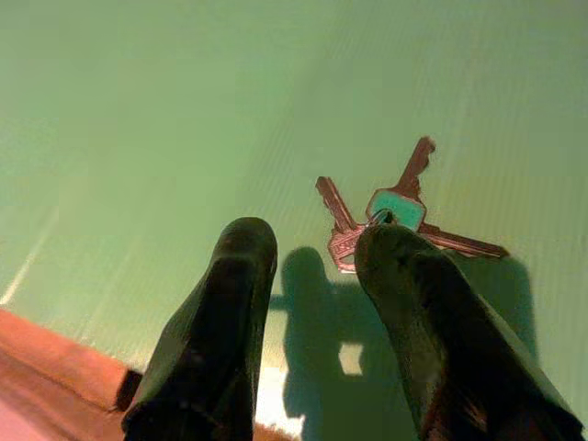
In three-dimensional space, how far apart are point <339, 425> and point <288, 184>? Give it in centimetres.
I get 9.1 centimetres.
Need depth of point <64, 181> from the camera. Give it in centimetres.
Estimated at 18.1 centimetres.
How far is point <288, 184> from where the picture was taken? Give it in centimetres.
It's 15.7 centimetres away.
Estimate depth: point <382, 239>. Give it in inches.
Maybe 3.6 inches.
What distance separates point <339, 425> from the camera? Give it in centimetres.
I'd say 11.4 centimetres.
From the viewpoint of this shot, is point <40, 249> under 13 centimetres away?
no
